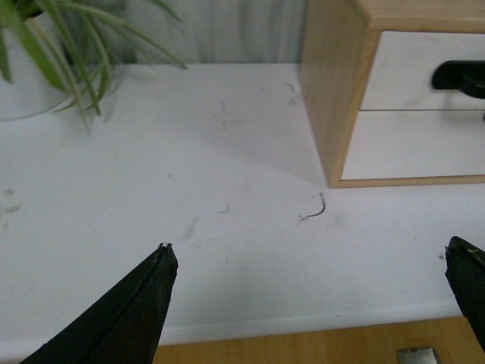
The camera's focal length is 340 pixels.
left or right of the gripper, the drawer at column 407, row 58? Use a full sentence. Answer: For alignment with the drawer at column 407, row 58, the direction of travel is right.
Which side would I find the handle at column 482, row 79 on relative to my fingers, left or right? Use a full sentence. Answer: Aligning the TCP with the handle at column 482, row 79 requires a shift to the right.
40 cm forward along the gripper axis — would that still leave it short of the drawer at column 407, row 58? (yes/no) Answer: No.
